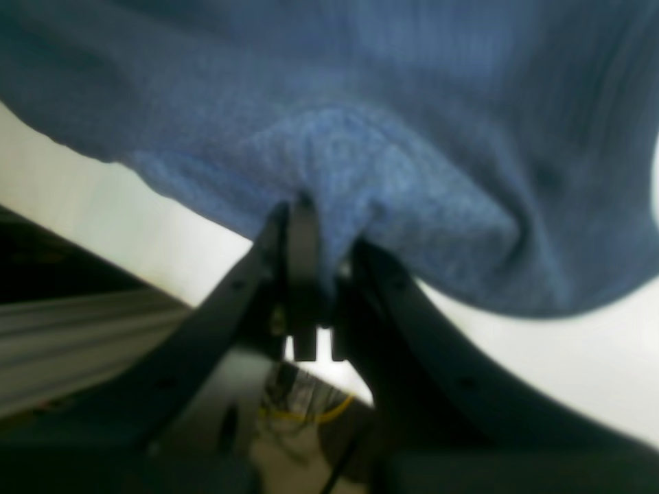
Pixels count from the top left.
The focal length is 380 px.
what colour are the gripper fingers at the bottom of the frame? The gripper fingers are black.
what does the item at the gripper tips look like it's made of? Soft cloth or fabric
Find the distance between the spot at (16,356) and the camera. around 25.3 cm
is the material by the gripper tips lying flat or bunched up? It's bunched up into a raised fold at the gripper tips.
Measured from the camera, is point (187,338) farther than point (90,360)? Reply YES or NO. NO
